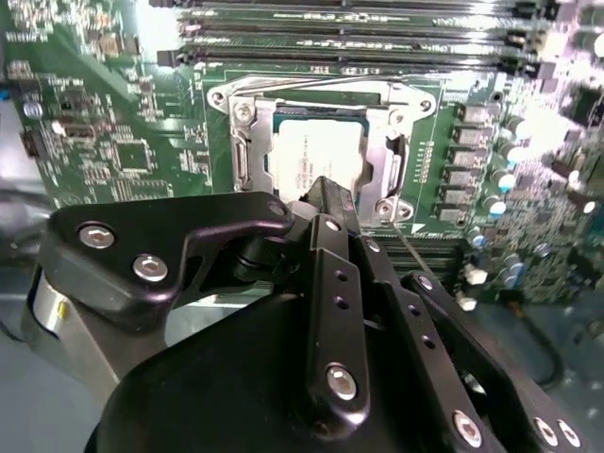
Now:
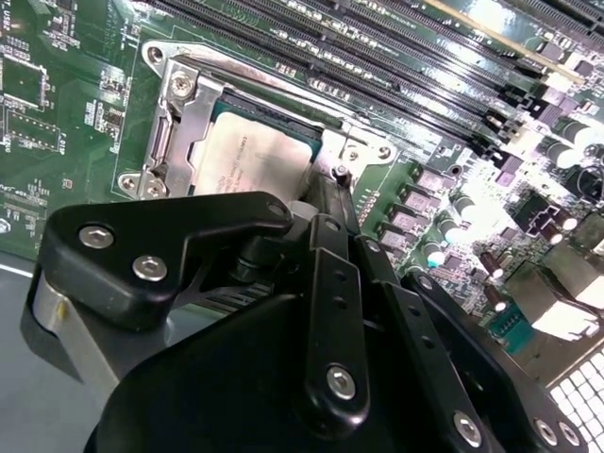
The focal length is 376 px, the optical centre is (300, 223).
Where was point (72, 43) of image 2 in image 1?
[158, 114]
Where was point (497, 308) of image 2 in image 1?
[586, 210]
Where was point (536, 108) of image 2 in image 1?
[552, 12]
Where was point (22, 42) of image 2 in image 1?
[125, 127]
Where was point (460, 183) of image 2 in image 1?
[505, 107]
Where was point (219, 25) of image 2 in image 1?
[257, 56]
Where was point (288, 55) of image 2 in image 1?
[317, 57]
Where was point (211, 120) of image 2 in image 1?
[275, 131]
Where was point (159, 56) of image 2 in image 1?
[221, 97]
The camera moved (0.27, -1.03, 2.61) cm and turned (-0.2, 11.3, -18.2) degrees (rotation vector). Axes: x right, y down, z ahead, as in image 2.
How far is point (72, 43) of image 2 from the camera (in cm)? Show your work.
Match in image 1: (158, 114)
Lens distortion: small
Corrected for the turn = (158, 114) rotated by (0.2, -11.3, 18.2) degrees = (114, 48)
Disparity in x = 114 - 72 = 42 px
Pixels from centre = 114 - 300 = -186 px
Depth = (focal length * move right - pixels from centre * move ahead) / disparity = (376 * 0.27 - (-186) * 2.61) / 42 = (101.52 - (-485.46)) / 42 = 586.98 / 42 = 14.0 cm
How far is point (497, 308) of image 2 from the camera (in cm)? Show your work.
Match in image 1: (586, 210)
Lens distortion: small
Corrected for the turn = (586, 210) rotated by (0.2, -11.3, 18.2) degrees = (475, 279)
Disparity in y = 279 - 308 = -29 px
Pixels from centre = 279 - 223 = 56 px
Depth = (focal length * move down - pixels from centre * move ahead) / disparity = (376 * (-1.03) - 56 * 2.61) / (-29) = (-387.28 - 146.16) / (-29) = -533.44 / (-29) = 18.4 cm
